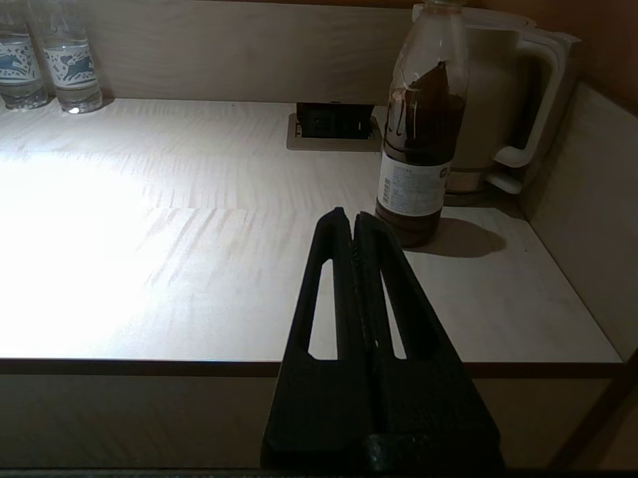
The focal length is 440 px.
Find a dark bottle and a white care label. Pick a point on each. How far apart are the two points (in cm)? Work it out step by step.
Dark bottle: at (429, 83), depth ≈ 34.2 cm
White care label: at (11, 58), depth ≈ 61.9 cm
Offset in the image plane ≈ 54.5 cm
Depth offset = 61.9 − 34.2 = 27.7 cm
Distance = √(offset in the image plane² + depth offset²) = √(54.5² + 27.7²) = 61.1 cm
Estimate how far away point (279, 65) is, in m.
0.685
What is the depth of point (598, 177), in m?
0.367
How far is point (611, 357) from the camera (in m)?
0.344
